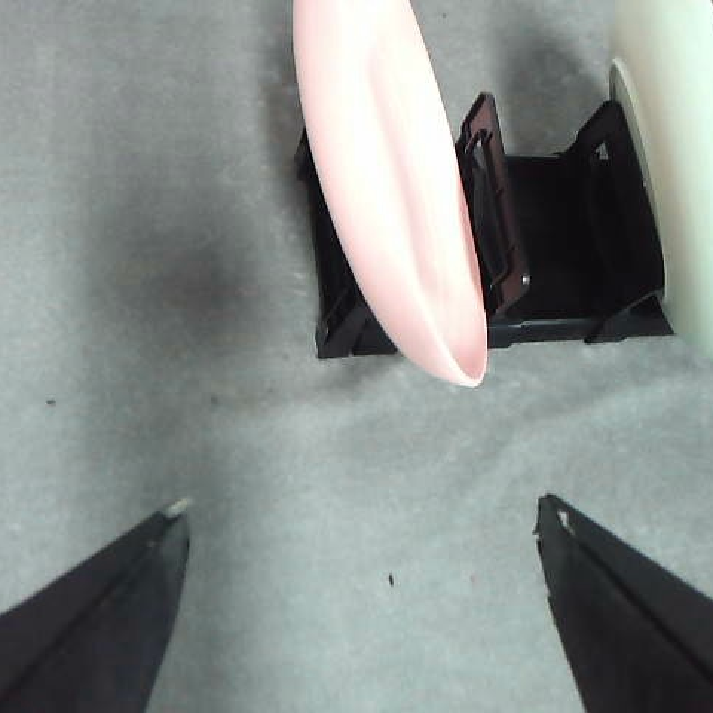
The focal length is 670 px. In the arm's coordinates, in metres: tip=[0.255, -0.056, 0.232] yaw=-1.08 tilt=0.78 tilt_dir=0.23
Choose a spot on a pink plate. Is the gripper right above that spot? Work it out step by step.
Pink plate: pixel (394, 259)
Spot straight below the gripper: (259, 592)
Gap right in the image ≈ 0.025 m
Gap up in the image ≈ 0.094 m
Image right, in the arm's axes = (cos(yaw), sin(yaw)) = (cos(-1.08), sin(-1.08)) = (0.471, -0.882)
Image up, in the arm's axes = (-sin(yaw), cos(yaw)) = (0.882, 0.471)
Move = gap right · image right + gap up · image up = 0.025 · (0.471, -0.882) + 0.094 · (0.882, 0.471) = (0.095, 0.022) m
Target = tip + move = (0.255, -0.056) + (0.095, 0.022) = (0.350, -0.034) m
Distance to move = √(0.095² + 0.022²) = 0.098 m
Lined up (within 0.02 m)? 0.098 ≥ 0.02, so no
